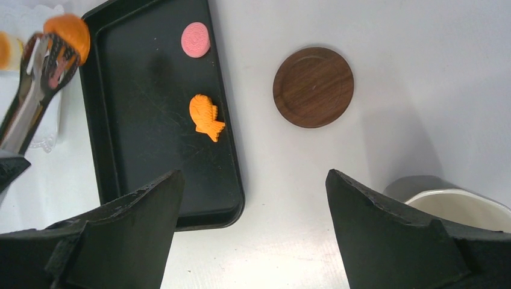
**Which of the pink cookie and the orange fish pastry is the closer one to the gripper's fingertips?
A: the pink cookie
B: the orange fish pastry**
B

**Direction check: does moving the dark wooden coaster at <314, 86> to the orange fish pastry mean going left or right in the image?
A: right
B: left**
B

**In the image, is the dark wooden coaster at <314, 86> up or down from the pink cookie?
A: up
B: down**
B

